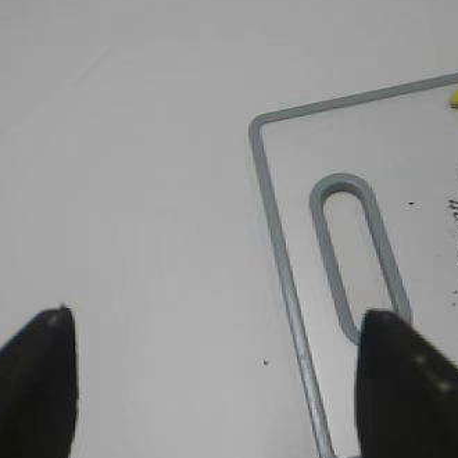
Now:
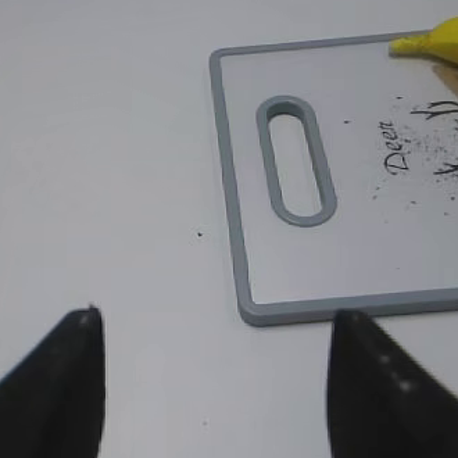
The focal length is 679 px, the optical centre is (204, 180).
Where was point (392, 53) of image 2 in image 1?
[453, 104]
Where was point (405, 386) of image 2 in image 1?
on the gripper
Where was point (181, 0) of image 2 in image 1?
[207, 46]
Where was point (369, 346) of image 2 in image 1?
on the gripper
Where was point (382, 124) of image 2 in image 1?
[452, 202]
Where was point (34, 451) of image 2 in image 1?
on the gripper
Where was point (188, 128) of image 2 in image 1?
[236, 222]
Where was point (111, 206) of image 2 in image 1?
[168, 331]
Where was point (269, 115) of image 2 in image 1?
[324, 198]
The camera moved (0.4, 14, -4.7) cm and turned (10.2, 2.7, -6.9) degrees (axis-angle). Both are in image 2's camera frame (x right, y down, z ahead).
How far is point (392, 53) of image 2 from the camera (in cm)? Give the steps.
In image 1: (453, 104)
Lens distortion: small
With the camera's turn undone = (453, 104) rotated by (-10.2, -2.7, 6.9) degrees = (417, 253)
Shift in y = 253 - 53 = 200 px
Pixels from centre = 253 - 180 = 73 px
Depth = (focal length × move down - pixels from centre × move ahead) / shift = (679 × 14 - 73 × (-4.7)) / 200 = (9506 - (-343.1)) / 200 = 9849.1 / 200 = 49.2 cm
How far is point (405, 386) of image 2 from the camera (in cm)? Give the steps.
In image 1: it moves with the camera, so can't triangulate
Depth by eye ≈ 9.1 cm
